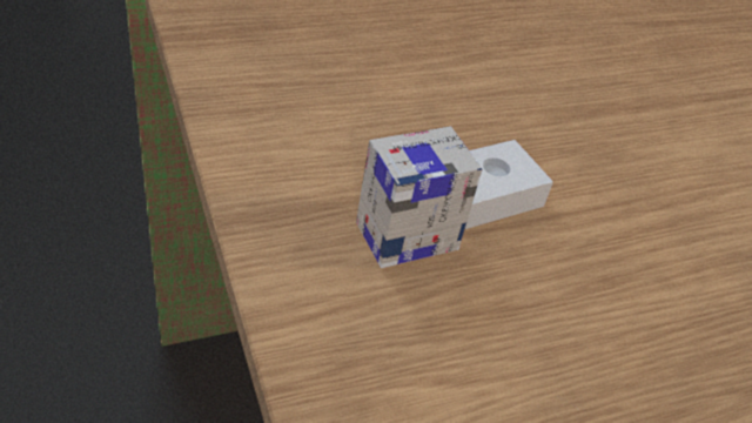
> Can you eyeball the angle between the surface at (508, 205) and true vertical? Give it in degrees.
0
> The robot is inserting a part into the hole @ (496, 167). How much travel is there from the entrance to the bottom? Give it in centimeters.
0.9
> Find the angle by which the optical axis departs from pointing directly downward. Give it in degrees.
46
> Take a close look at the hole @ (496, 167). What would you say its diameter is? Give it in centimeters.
2.4
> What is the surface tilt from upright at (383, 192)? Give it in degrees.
0
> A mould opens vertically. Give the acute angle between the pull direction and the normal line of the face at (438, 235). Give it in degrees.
90
